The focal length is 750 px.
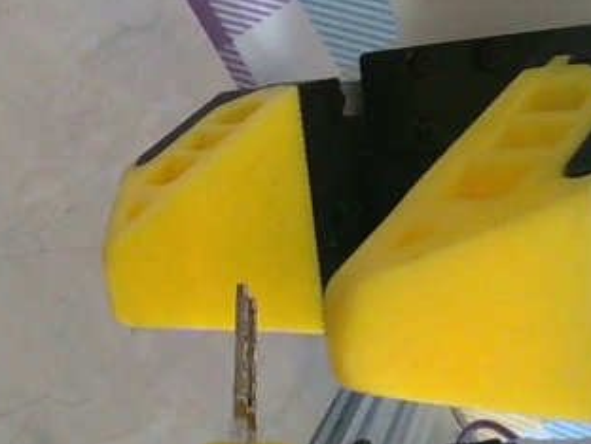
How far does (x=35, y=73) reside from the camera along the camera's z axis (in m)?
0.494

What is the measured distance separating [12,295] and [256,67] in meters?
0.462

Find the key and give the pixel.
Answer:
[245, 363]

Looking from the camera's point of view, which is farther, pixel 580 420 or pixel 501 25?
pixel 501 25

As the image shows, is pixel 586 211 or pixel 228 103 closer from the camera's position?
pixel 586 211

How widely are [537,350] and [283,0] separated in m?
0.715

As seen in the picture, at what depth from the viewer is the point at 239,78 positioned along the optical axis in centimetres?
81.0

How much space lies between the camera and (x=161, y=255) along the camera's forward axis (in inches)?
5.26

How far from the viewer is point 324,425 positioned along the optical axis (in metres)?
0.612

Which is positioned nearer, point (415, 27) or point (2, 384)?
point (415, 27)

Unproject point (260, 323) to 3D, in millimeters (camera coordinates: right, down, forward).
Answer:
(-7, 21, 154)

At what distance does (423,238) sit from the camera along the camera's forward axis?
98mm

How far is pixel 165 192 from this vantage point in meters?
0.137

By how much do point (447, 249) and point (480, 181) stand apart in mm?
18

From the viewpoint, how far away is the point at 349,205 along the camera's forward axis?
0.584ft

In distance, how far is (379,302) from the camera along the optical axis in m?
0.095

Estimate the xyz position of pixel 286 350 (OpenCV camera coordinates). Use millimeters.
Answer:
(-8, 104, 611)

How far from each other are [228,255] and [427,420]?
67.0 centimetres
